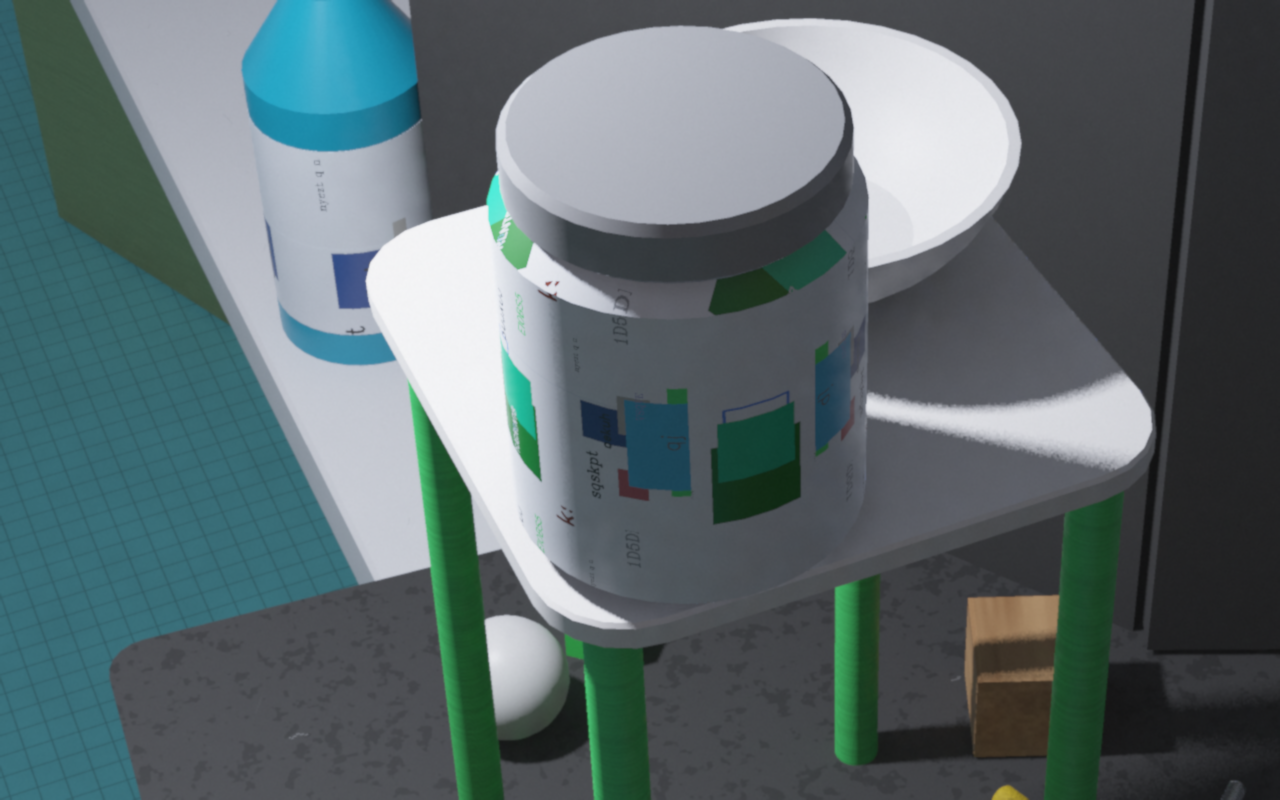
The cube near (1010, 673) has a depth from the camera of 90.4 cm.
The spot at pixel (825, 619) sits 97.8 cm from the camera.
Of the jar near (682, 312) and the ball near (525, 676), the more distant from the viewpoint is the ball.
Seen from the camera, of the spot at pixel (281, 67) and the spot at pixel (8, 427) the further one is the spot at pixel (8, 427).
The camera sees the spot at pixel (385, 489) at a depth of 103.8 cm.
The depth of the spot at pixel (261, 15) is 127.5 cm.
